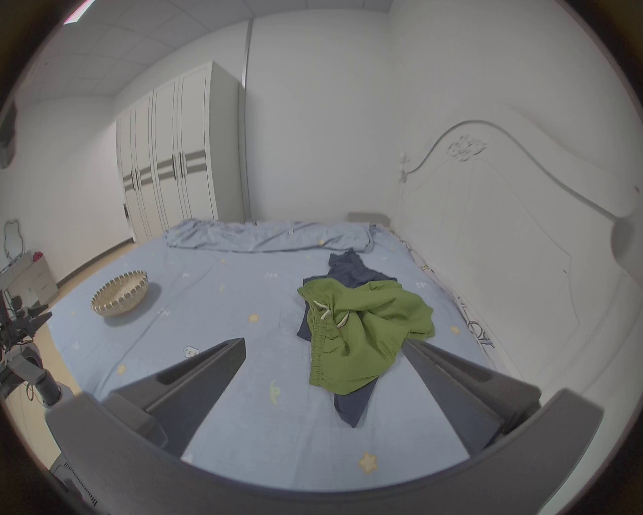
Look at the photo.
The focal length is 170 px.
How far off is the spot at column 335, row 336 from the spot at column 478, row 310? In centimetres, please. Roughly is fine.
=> They're about 47 cm apart.
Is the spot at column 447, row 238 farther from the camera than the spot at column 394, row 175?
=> No.
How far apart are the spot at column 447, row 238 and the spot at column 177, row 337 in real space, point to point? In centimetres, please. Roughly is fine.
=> approx 100 cm
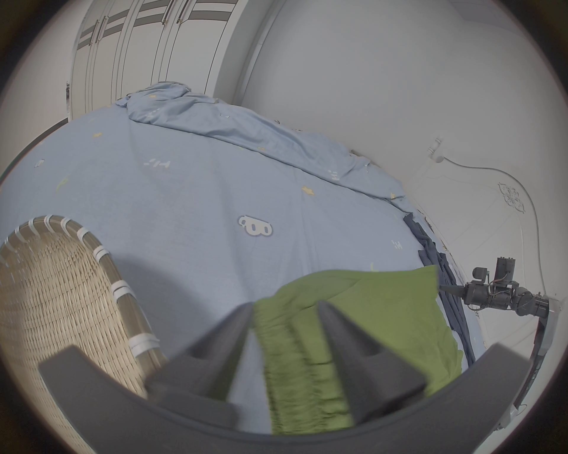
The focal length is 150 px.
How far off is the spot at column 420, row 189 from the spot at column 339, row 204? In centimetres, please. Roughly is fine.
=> They're about 105 cm apart.
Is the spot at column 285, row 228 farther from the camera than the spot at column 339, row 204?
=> No.
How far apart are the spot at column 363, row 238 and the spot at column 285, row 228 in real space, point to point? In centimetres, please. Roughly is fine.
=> approx 19 cm
